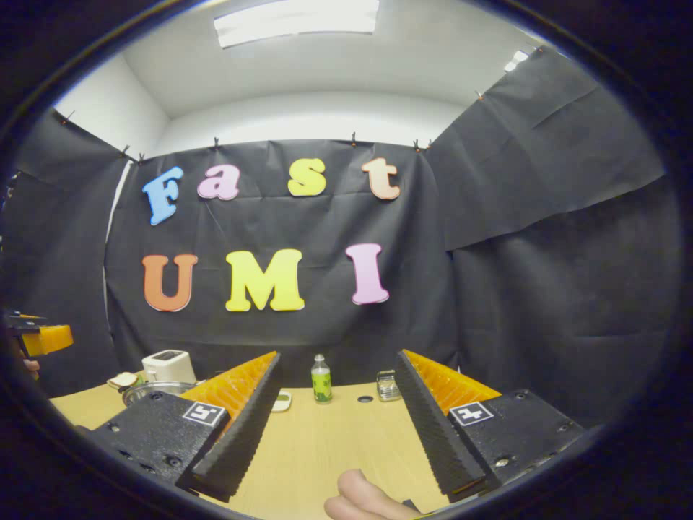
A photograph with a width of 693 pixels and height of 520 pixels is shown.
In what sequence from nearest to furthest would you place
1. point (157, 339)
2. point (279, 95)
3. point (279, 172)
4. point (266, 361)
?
point (266, 361), point (157, 339), point (279, 172), point (279, 95)

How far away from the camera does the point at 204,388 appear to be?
8.1 centimetres

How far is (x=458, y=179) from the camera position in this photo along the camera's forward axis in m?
0.98

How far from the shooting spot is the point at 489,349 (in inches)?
27.97

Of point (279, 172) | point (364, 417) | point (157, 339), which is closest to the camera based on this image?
point (364, 417)

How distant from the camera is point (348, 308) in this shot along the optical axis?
1.01 m

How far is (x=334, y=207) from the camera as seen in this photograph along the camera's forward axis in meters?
1.14

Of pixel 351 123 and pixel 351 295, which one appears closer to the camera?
pixel 351 295

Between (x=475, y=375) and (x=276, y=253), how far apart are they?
3.571ft

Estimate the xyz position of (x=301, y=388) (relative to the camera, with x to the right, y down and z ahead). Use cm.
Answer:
(-17.4, 57.9, 77.6)

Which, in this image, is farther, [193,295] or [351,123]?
[351,123]

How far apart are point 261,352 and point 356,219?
0.84 meters

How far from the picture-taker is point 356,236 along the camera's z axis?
1.12 meters

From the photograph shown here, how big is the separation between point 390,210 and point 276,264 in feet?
2.13

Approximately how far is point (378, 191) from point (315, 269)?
1.880ft

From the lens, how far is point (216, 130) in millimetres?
1154

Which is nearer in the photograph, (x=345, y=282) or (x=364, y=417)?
(x=364, y=417)

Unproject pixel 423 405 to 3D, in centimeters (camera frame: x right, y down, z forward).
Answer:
(3.8, 7.8, 8.5)

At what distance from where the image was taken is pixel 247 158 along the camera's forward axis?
1.10 m

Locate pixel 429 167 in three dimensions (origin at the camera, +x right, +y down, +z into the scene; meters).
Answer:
(0.510, -0.634, 1.246)

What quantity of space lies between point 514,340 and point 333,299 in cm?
78.0

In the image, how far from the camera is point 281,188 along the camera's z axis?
112.8 centimetres

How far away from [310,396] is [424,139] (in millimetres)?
1914
